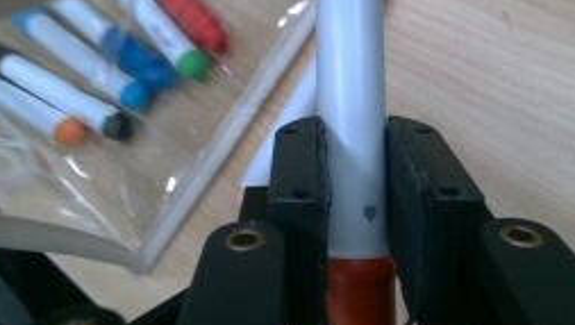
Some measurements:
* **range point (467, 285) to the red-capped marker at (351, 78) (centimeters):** 5.5
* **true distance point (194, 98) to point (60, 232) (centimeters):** 10.0
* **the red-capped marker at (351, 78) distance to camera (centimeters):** 11.5
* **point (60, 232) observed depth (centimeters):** 17.8
